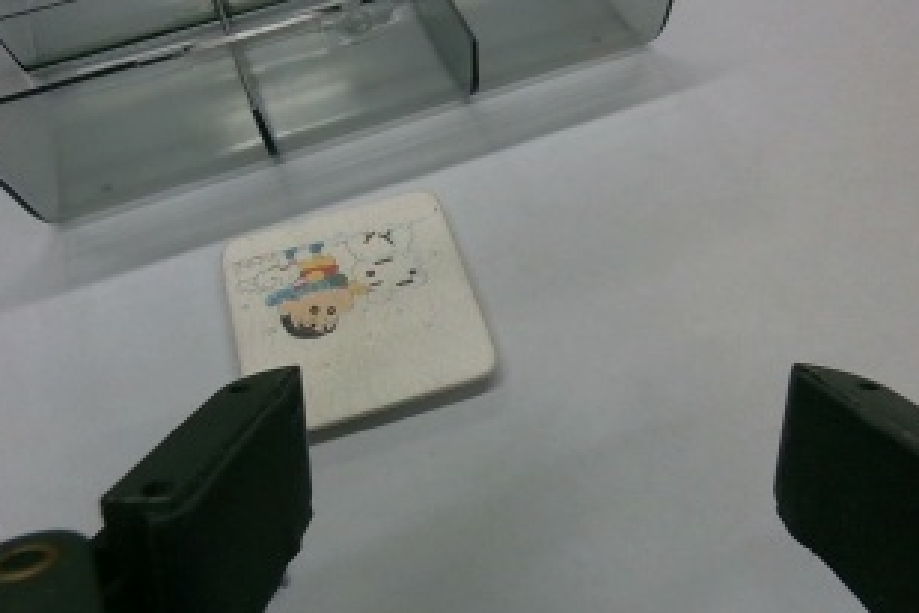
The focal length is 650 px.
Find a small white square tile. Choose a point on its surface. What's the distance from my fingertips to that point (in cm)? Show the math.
Where the fingertips would meet: pixel (548, 400), depth ≈ 11.4 cm
Small white square tile: pixel (358, 307), depth ≈ 15.9 cm
Ahead = object depth - fingertip depth = 15.9 - 11.4 = 4.5 cm
Right of the fingertips ≈ -4.3 cm
Down from the fingertips ≈ -2.0 cm
Straight-line distance = √(ahead² + right² + down²) = √(4.5² + (-4.3)² + (-2.0)²) = 6.5 cm
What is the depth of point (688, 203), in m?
0.179
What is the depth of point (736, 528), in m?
0.142
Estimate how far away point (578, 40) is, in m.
0.182
